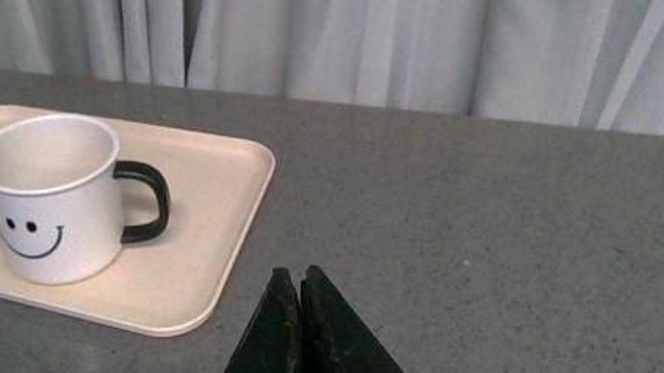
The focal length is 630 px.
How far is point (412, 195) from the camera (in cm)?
51.1
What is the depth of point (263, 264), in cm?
44.4
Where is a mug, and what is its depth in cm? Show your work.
Pixel: (47, 170)
Opposite edges: (48, 114), (102, 268)
Span in the image = √((102 - 48)² + (268 - 114)²) = 163 px
Actual span ≈ 11.8 cm
Distance from the camera = focal length · actual span / span in the image = 630 · 11.8 / 163 = 45.6 cm
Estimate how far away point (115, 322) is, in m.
0.39
